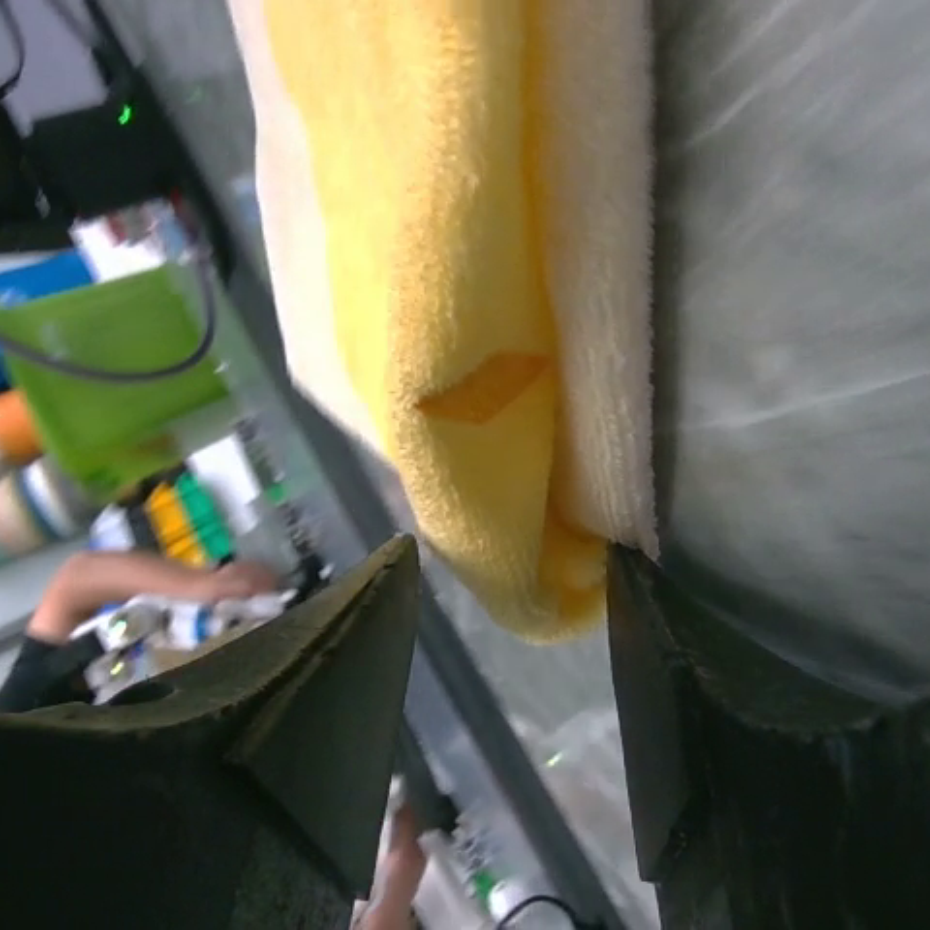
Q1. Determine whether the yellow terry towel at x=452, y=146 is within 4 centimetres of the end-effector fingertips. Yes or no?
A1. no

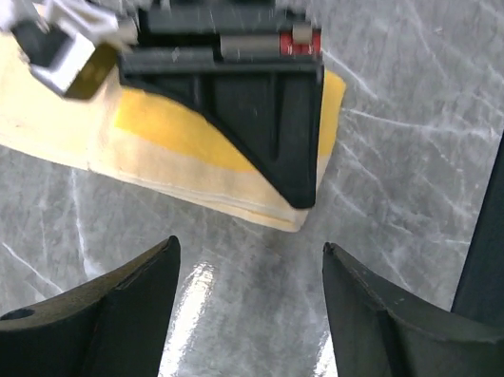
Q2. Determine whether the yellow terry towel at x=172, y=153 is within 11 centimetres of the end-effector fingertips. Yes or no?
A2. no

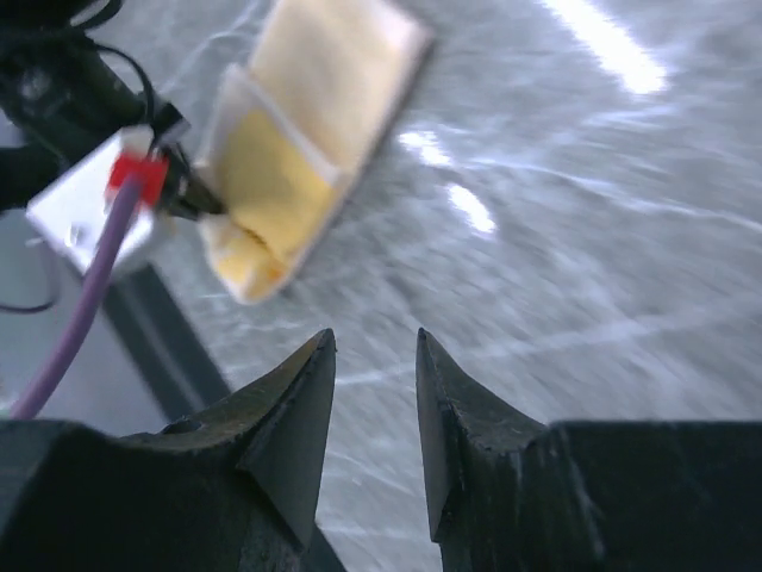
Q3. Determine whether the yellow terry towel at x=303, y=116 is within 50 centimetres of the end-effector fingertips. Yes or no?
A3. yes

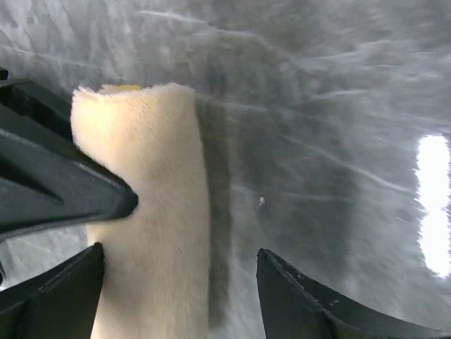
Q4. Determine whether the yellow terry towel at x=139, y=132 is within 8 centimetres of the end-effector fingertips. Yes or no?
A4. yes

